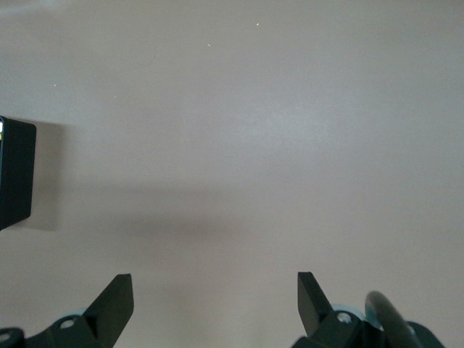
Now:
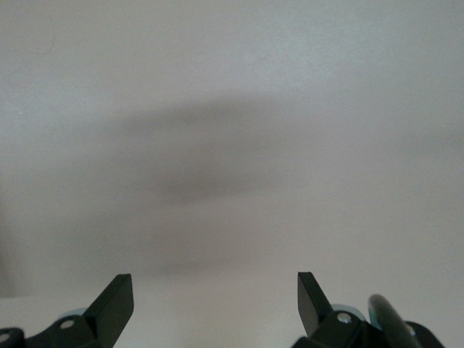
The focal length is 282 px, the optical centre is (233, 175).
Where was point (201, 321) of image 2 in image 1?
[195, 275]
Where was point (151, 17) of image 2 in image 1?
[217, 57]
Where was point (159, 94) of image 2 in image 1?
[210, 101]
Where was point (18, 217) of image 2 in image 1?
[83, 164]
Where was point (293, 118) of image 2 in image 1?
[290, 133]
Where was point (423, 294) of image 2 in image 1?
[361, 279]
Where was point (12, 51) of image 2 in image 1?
[126, 56]
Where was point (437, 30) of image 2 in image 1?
[379, 100]
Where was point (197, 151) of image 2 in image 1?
[225, 142]
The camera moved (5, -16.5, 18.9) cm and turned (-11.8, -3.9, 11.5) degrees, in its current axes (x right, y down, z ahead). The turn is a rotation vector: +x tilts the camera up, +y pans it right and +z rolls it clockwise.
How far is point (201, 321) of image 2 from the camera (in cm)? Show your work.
Same point in image 1: (195, 275)
Lens distortion: small
Corrected for the turn = (195, 275) rotated by (11.8, 3.9, -11.5) degrees = (230, 217)
Disparity in y = 217 - 321 = -104 px
Pixels from centre = 217 - 175 = 42 px
Depth = (focal length * move down - pixels from centre * move ahead) / disparity = (282 * (-16.5) - 42 * 18.9) / (-104) = (-4653 - 793.8) / (-104) = -5446.8 / (-104) = 52.4 cm
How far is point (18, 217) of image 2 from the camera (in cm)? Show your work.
Same point in image 1: (83, 164)
Lens distortion: small
Corrected for the turn = (83, 164) rotated by (11.8, 3.9, -11.5) degrees = (99, 135)
Disparity in y = 135 - 217 = -82 px
Pixels from centre = 135 - 175 = -40 px
Depth = (focal length * move down - pixels from centre * move ahead) / disparity = (282 * (-16.5) - (-40) * 18.9) / (-82) = (-4653 - (-756)) / (-82) = -3897 / (-82) = 47.5 cm
